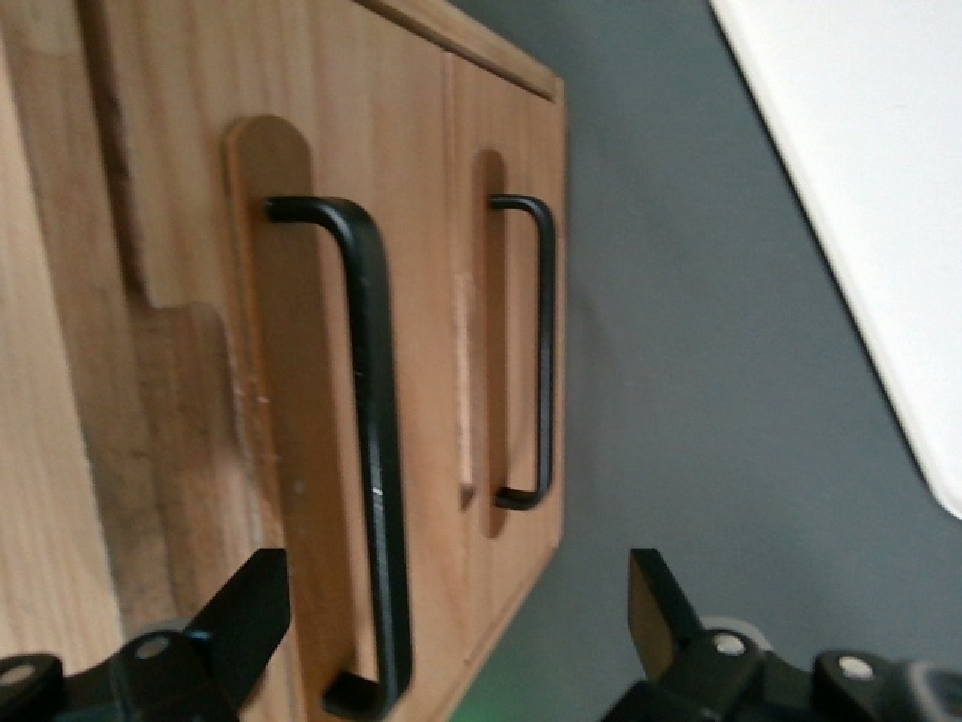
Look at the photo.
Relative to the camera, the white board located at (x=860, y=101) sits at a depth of 32.1 cm.
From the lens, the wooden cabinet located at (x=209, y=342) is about 15.2 cm away.
